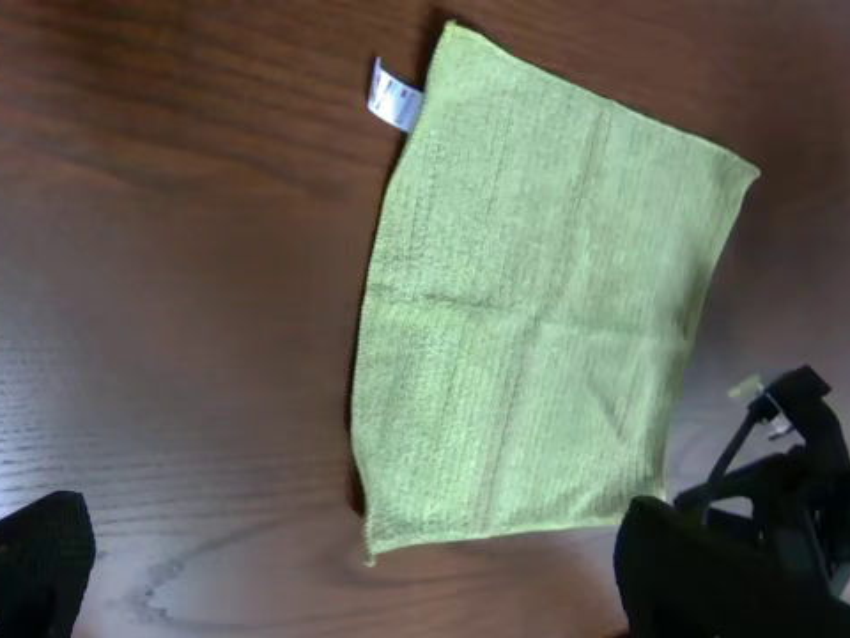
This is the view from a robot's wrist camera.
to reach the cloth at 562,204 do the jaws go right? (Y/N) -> Y
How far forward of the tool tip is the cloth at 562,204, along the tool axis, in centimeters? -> 30.4 centimeters
